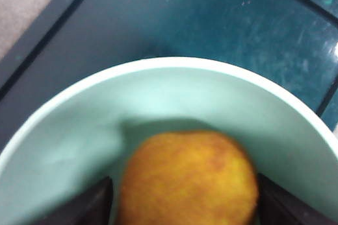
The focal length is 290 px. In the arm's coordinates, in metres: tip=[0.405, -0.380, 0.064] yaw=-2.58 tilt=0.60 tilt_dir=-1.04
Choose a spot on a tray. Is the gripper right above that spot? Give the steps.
Tray: at (232, 15)
Spot straight below the gripper: (187, 183)
Offset right in the picture ≈ 0.026 m
Offset up in the picture ≈ 0.094 m
Picture right, in the arm's axes = (cos(yaw), sin(yaw)) = (cos(-2.58), sin(-2.58)) = (-0.846, -0.533)
Picture up, in the arm's axes = (-sin(yaw), cos(yaw)) = (0.533, -0.846)
Move = offset right × picture right + offset up × picture up = 0.026 × (-0.846, -0.533) + 0.094 × (0.533, -0.846) = (0.028, -0.093) m
Goal = tip + move = (0.405, -0.380) + (0.028, -0.093) = (0.433, -0.473) m
Distance to move = √(0.028² + (-0.093)²) = 0.097 m
Lined up (within 0.02 m)? 0.097 ≥ 0.02, so no
